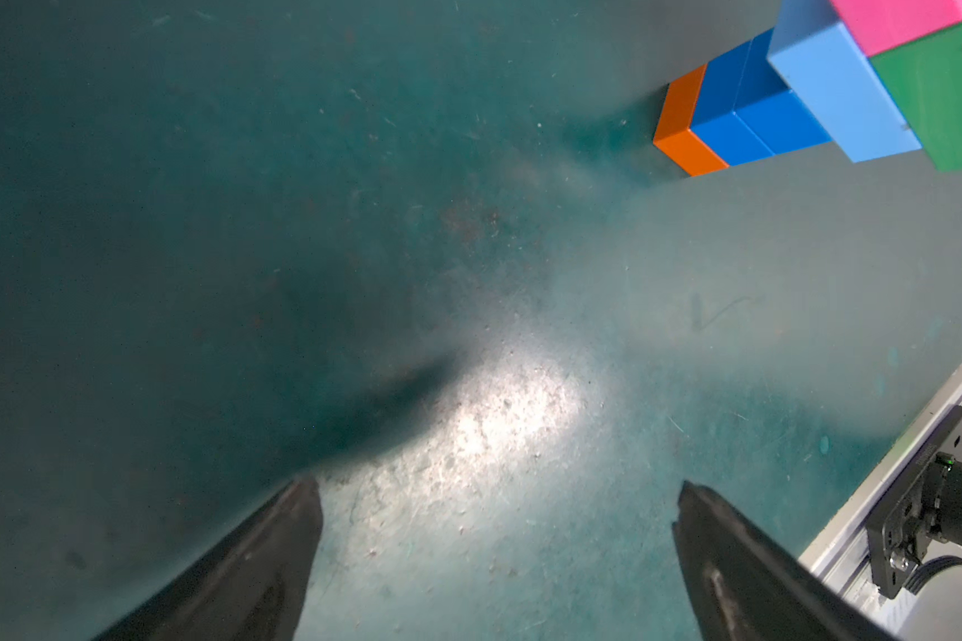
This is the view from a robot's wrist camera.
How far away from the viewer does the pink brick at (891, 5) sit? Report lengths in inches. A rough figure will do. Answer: 3
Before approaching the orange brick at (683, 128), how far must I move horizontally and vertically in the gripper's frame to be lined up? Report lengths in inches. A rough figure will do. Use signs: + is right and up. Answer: [3, 3]
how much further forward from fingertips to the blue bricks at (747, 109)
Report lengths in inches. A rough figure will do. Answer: 3
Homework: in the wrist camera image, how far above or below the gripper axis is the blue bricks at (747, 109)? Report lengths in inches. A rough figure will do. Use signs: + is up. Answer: 3
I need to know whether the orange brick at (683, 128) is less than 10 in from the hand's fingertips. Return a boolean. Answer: True
